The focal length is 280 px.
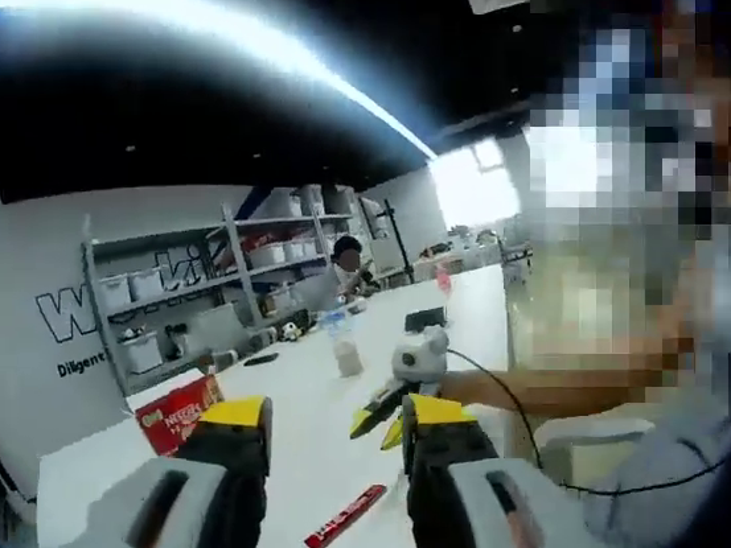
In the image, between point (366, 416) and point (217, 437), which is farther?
point (366, 416)

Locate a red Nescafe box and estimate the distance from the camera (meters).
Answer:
[177, 413], 0.478 meters

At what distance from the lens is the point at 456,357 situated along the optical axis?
0.71 meters

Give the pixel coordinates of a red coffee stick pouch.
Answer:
(345, 516)

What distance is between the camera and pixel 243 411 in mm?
90

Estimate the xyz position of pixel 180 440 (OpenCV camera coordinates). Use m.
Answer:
(-0.424, 0.396, 0.456)

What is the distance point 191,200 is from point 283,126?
1.45 m

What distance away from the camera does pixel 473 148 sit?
16.229 feet

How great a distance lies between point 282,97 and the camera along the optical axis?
218.6cm

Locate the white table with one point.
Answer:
(303, 387)

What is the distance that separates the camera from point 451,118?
152.81 inches

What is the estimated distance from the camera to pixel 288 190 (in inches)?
172.09

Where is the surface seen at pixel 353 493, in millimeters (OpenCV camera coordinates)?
(-11, 336, 328)

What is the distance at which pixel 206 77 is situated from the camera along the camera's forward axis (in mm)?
1456

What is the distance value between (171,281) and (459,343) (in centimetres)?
279.0

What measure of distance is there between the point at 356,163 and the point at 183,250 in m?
3.35

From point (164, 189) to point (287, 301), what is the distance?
6.757ft

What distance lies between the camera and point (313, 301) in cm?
285.2

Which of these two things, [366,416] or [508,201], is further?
[508,201]

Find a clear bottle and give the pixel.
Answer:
(345, 342)

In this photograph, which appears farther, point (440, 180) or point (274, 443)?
point (440, 180)
